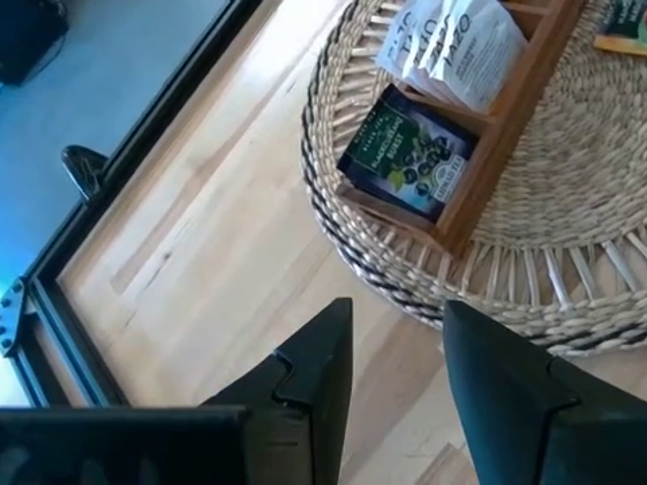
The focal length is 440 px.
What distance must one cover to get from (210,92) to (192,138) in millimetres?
53

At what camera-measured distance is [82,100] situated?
203.7cm

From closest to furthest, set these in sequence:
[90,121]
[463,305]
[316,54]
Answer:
[463,305] → [316,54] → [90,121]

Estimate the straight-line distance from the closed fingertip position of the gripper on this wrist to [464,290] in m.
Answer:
0.192

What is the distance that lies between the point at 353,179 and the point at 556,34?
0.162 m

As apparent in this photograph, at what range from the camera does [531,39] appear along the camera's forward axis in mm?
263

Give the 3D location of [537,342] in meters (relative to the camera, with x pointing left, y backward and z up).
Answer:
(-0.133, -0.258, -0.062)

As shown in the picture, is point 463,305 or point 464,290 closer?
point 463,305

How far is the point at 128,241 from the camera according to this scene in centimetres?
46.3

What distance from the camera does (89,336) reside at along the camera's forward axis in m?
0.451

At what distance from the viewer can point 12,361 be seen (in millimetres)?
464

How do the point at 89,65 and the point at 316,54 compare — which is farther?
the point at 89,65

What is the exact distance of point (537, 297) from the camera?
0.862 feet

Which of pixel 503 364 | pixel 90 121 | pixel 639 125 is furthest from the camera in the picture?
pixel 90 121

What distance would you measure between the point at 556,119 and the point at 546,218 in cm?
7.2

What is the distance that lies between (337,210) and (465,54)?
150 millimetres

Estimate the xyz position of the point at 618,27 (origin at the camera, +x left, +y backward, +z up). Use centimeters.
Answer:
(-19.8, -27.5, 14.5)

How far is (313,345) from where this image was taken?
7.7 centimetres

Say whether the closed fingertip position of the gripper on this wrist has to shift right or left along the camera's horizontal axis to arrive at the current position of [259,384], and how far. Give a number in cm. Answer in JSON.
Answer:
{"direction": "left", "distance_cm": 3.0}

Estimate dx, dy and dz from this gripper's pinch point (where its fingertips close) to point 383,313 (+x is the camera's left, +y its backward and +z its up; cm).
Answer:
(-2.3, -20.6, -3.1)

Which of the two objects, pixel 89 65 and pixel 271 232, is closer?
pixel 271 232

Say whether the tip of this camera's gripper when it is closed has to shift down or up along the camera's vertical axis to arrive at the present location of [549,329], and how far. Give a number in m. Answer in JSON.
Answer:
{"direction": "down", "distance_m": 0.034}

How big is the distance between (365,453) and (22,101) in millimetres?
2604

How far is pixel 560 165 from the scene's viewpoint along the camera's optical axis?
27.7cm

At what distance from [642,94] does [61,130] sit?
2.285 metres

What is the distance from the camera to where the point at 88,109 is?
6.552ft

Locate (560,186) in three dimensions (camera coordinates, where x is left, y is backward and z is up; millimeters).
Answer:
(-156, -274, 37)
